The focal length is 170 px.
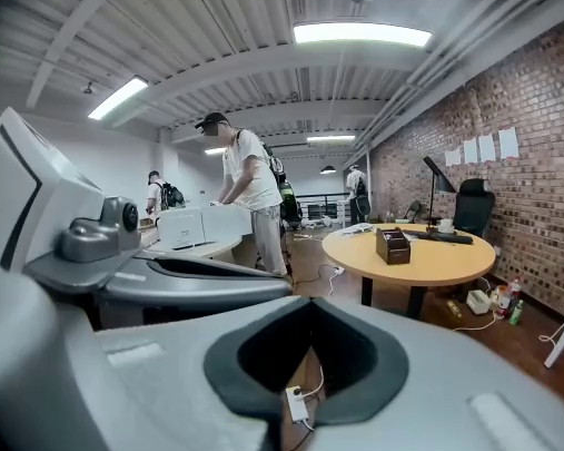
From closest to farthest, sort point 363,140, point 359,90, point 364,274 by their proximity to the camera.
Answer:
point 364,274 → point 359,90 → point 363,140

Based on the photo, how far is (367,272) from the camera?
0.565 meters

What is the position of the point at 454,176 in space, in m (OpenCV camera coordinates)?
(2.349, -0.657, 1.511)

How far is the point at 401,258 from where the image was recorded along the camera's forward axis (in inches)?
22.29

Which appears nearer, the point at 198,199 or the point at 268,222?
the point at 268,222

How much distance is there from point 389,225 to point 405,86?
2251 millimetres

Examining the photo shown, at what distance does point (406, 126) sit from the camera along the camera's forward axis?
8.267ft

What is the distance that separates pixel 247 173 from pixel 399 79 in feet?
10.419

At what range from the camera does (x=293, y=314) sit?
9.2cm

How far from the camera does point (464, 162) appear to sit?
50.23 inches

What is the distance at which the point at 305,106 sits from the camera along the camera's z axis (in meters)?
2.999

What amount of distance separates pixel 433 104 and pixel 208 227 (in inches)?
136.50

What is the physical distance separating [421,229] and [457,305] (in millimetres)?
881

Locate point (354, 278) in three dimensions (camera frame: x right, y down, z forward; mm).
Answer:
(882, 684, 1922)

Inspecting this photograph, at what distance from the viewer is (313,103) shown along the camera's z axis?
2946 mm

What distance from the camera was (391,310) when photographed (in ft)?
4.093

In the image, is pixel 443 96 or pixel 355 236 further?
pixel 443 96

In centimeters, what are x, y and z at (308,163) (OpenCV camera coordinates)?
(79.9, -195.2, 496.6)

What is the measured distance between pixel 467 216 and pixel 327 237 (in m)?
1.576

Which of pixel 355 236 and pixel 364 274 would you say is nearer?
pixel 364 274

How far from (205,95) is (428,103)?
4.004m

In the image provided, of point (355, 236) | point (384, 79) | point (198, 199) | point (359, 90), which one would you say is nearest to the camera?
point (355, 236)

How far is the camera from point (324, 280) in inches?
79.53
